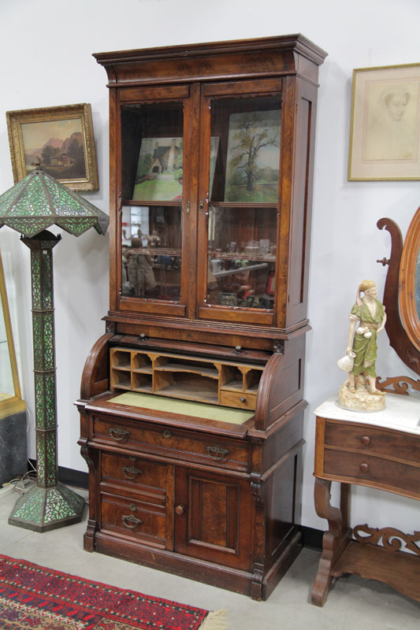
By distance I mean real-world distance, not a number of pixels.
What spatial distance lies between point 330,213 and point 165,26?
136 cm

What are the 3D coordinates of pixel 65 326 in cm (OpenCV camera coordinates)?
(-91, 7, 386)

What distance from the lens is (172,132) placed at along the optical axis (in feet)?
9.59

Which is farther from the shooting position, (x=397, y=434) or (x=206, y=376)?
(x=206, y=376)

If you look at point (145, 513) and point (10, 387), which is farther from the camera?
point (10, 387)

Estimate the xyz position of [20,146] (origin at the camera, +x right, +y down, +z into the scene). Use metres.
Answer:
(-1.15, -1.02, 3.74)

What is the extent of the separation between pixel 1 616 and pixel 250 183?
85.8 inches

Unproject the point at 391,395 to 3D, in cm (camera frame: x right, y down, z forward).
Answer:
(84, 37, 285)

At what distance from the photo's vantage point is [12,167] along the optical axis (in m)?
3.81

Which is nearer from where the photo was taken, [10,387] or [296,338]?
[296,338]

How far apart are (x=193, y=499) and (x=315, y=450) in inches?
25.6

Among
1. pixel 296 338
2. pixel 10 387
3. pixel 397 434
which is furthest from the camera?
pixel 10 387

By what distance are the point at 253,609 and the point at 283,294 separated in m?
1.39

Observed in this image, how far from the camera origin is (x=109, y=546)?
10.3 ft

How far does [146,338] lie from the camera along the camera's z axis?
10.3ft

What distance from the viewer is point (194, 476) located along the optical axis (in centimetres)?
288

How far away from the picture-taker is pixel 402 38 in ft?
8.99

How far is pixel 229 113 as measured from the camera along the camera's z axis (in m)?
2.79

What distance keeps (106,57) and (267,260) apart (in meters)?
1.24

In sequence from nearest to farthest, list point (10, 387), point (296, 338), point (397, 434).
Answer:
point (397, 434) → point (296, 338) → point (10, 387)

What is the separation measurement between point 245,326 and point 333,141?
99 cm

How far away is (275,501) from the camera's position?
9.45ft

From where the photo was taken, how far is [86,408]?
307 centimetres
